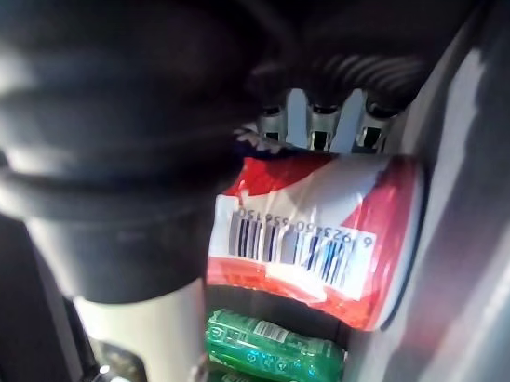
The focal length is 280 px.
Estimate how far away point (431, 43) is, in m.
0.063
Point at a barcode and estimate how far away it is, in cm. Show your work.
Pixel: (265, 329)
Opposite edges: (256, 326), (286, 336)
Span in the image = √((286 − 256)² + (336 − 326)²) = 32 px
Actual span ≈ 3.3 cm
Depth = focal length × actual span / span in the image = 280 × 3.3 / 32 = 28.9 cm
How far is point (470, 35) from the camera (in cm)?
7.7
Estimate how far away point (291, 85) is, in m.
0.073
